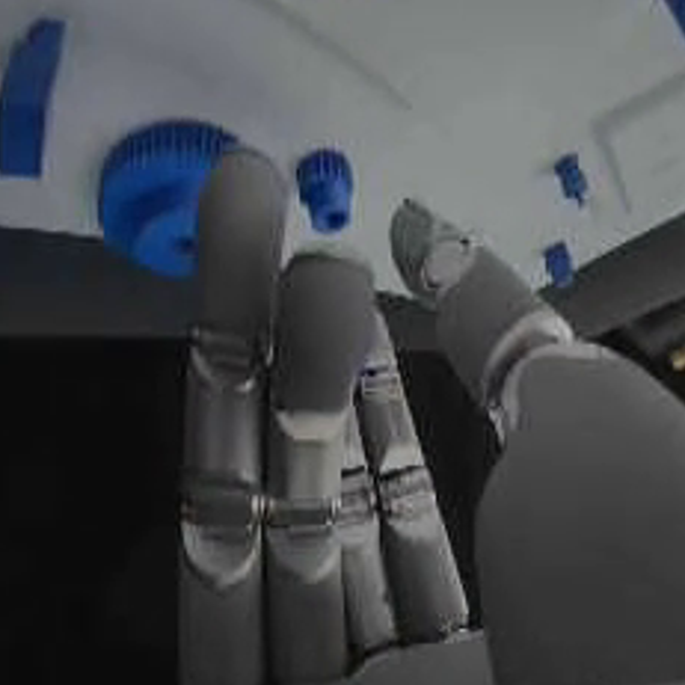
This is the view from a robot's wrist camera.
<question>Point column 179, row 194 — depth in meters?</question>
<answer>0.130</answer>
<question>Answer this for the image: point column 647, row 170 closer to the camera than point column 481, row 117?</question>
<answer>No</answer>
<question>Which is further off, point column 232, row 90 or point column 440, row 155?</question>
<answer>point column 440, row 155</answer>
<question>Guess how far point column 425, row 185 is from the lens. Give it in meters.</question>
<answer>0.179</answer>
